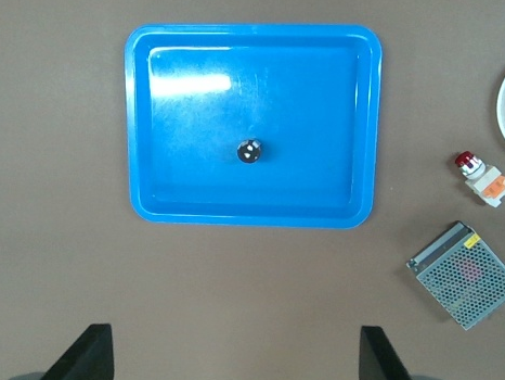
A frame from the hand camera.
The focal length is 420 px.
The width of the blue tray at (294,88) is 33cm.
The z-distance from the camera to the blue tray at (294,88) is 57cm.
